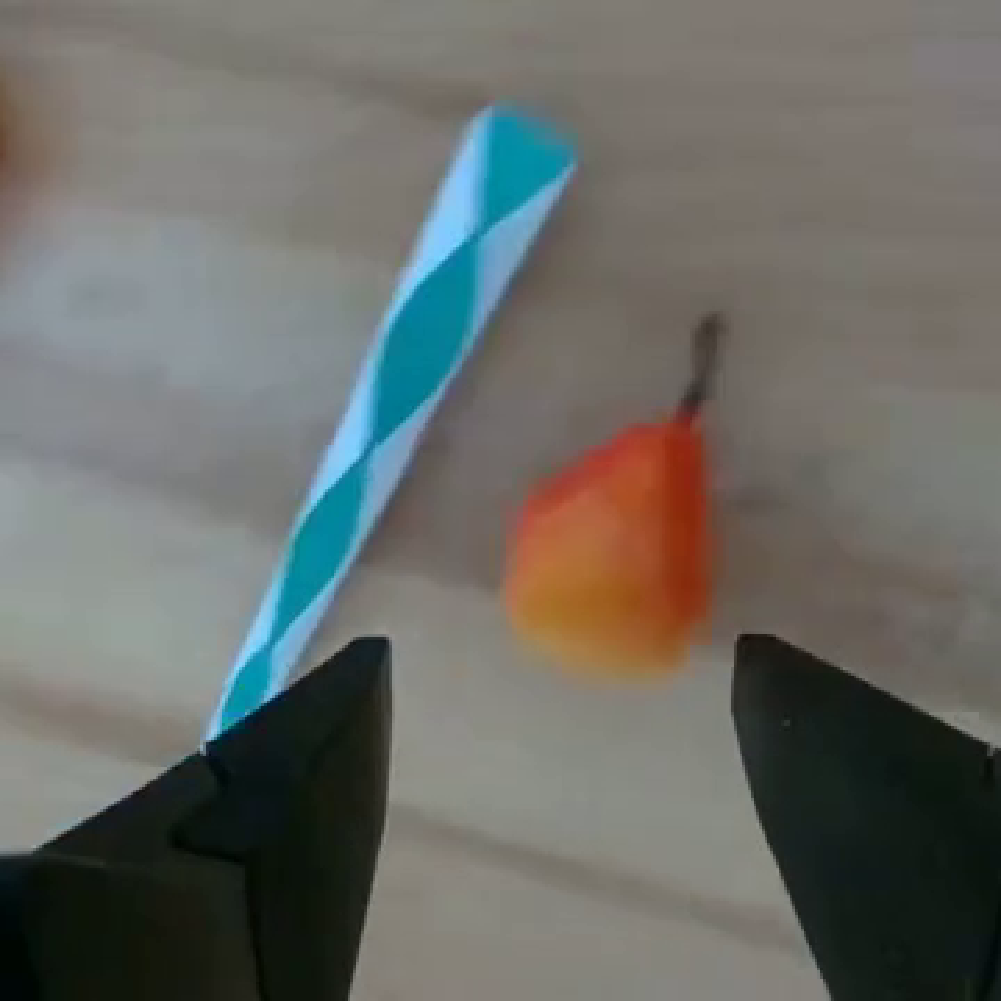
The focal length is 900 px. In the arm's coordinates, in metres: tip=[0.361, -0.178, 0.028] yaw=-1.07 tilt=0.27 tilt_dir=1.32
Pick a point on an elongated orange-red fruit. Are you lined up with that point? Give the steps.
Elongated orange-red fruit: at (613, 560)
Where the gripper would land: (563, 650)
Error right in the picture ≈ 0.007 m
Error up in the picture ≈ 0.012 m
Picture right, in the arm's axes = (cos(yaw), sin(yaw)) = (cos(-1.07), sin(-1.07)) = (0.480, -0.877)
Picture up, in the arm's axes = (-sin(yaw), cos(yaw)) = (0.877, 0.480)
Move = error right × picture right + error up × picture up = 0.007 × (0.480, -0.877) + 0.012 × (0.877, 0.480) = (0.014, 0.000) m
Goal = tip + move = (0.361, -0.178) + (0.014, 0.000) = (0.375, -0.178) m
Distance to move = √(0.014² + 0.000²) = 0.014 m
Lined up (within 0.02 m)? 0.014 < 0.02, so yes
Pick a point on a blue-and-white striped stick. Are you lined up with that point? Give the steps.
Blue-and-white striped stick: at (513, 165)
Where the gripper would land: (563, 650)
Error right in the picture ≈ -0.007 m
Error up in the picture ≈ 0.062 m
Picture right, in the arm's axes = (cos(yaw), sin(yaw)) = (cos(-1.07), sin(-1.07)) = (0.480, -0.877)
Picture up, in the arm's axes = (-sin(yaw), cos(yaw)) = (0.877, 0.480)
Move = error right × picture right + error up × picture up = -0.007 × (0.480, -0.877) + 0.062 × (0.877, 0.480) = (0.051, 0.036) m
Goal = tip + move = (0.361, -0.178) + (0.051, 0.036) = (0.412, -0.142) m
Distance to move = √(0.051² + 0.036²) = 0.062 m
Lined up (within 0.02 m)? 0.062 ≥ 0.02, so no
